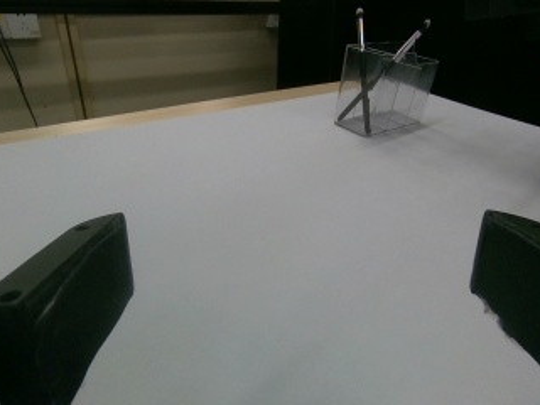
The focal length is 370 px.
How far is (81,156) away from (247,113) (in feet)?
0.73

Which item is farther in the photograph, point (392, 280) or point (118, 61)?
point (118, 61)

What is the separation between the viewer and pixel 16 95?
1.24 metres

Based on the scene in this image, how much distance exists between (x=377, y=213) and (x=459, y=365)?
14.3cm

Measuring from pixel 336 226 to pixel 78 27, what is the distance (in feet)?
4.56

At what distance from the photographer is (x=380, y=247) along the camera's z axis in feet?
0.92

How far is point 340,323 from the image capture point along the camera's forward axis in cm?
21.6

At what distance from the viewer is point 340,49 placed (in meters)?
1.17

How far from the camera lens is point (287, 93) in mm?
653

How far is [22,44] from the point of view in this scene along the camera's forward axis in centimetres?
119.7

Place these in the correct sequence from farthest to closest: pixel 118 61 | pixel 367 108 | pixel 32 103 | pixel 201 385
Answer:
pixel 118 61 > pixel 32 103 > pixel 367 108 > pixel 201 385

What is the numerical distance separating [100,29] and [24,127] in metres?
0.45

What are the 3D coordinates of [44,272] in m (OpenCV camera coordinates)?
(-0.040, 0.012, 0.064)

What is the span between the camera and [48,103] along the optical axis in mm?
1331

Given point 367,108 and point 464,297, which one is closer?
point 464,297

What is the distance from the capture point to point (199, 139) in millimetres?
419

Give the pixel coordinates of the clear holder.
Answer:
(385,90)

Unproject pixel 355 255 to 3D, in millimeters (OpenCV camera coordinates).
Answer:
(62, 39, 269)
